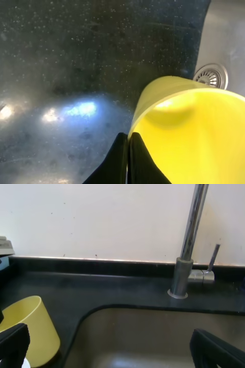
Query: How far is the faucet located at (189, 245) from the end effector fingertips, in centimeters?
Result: 33.1
